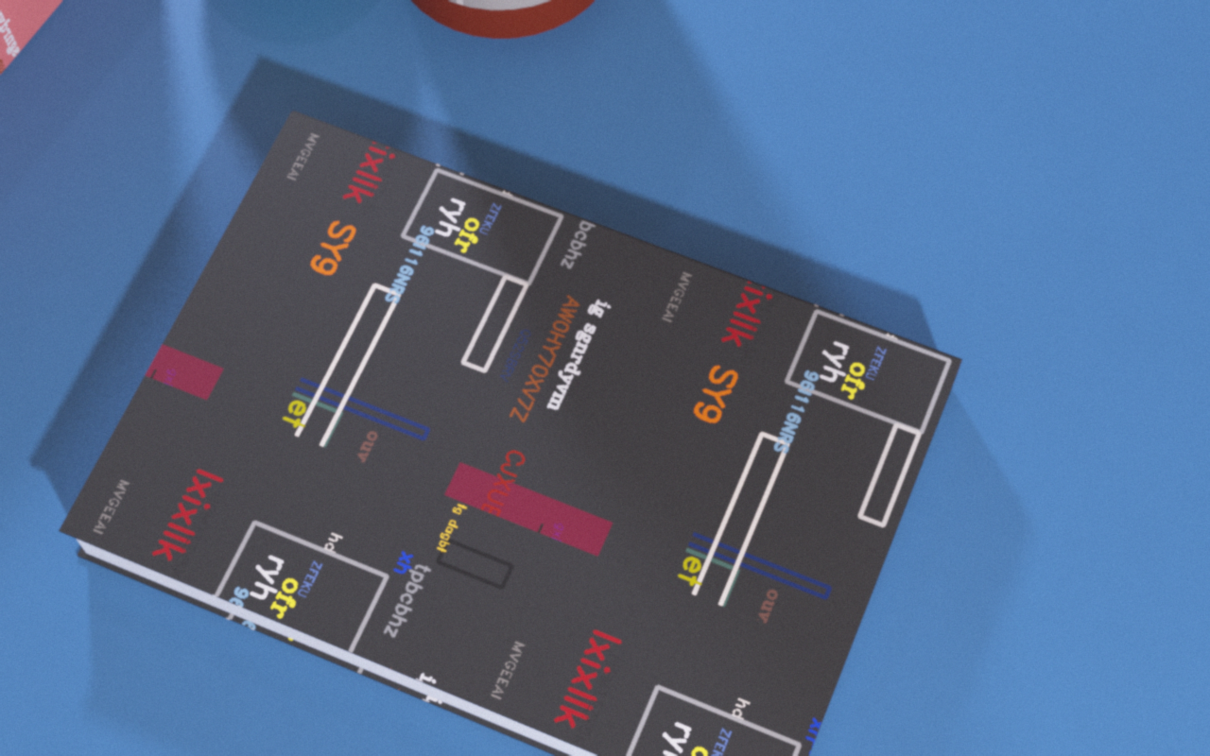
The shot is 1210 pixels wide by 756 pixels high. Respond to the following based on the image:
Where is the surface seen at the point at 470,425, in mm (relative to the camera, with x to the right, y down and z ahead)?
(-34, 12, 535)

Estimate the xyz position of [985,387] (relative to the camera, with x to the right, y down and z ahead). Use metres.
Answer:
(0.101, 0.003, 0.560)

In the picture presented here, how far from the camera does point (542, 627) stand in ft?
1.687

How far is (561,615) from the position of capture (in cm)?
51.5

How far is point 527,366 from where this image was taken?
1.778 feet

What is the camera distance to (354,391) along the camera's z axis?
0.539 m

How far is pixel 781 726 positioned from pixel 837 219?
15.0cm

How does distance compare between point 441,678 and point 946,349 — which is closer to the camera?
point 441,678

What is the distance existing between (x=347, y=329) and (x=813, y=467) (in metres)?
0.126

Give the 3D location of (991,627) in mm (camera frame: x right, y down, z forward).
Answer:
(98, 63, 534)

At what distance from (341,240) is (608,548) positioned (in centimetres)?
11.1

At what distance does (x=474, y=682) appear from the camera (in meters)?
0.509

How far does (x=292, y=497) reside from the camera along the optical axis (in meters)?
0.528

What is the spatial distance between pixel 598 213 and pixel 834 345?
8.1cm

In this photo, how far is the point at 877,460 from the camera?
0.531 metres

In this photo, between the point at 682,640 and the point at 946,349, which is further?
the point at 946,349

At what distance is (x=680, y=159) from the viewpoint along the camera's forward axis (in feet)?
1.932

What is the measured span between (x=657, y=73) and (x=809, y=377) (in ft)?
0.368

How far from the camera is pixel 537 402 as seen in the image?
21.18 inches

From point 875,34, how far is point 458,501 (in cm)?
19.0

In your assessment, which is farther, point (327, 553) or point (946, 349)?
point (946, 349)
